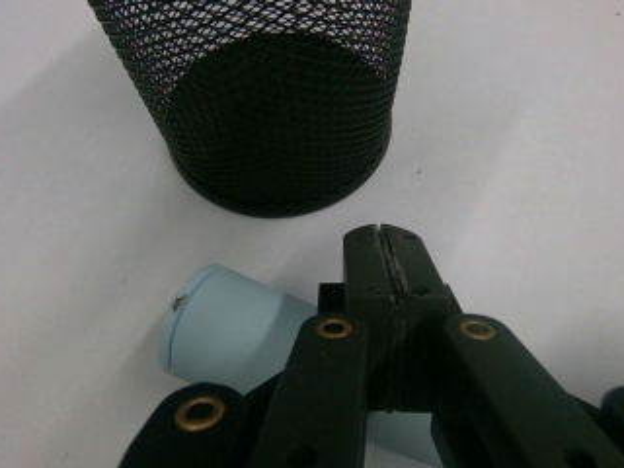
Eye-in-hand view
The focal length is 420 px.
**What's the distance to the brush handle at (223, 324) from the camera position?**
4.0 inches.

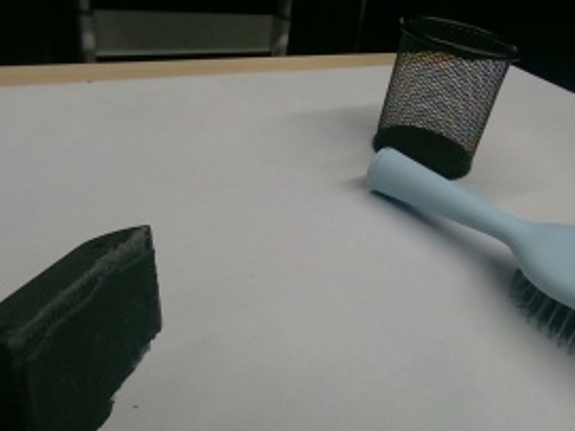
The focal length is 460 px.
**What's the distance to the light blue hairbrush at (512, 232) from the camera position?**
9.4 inches.

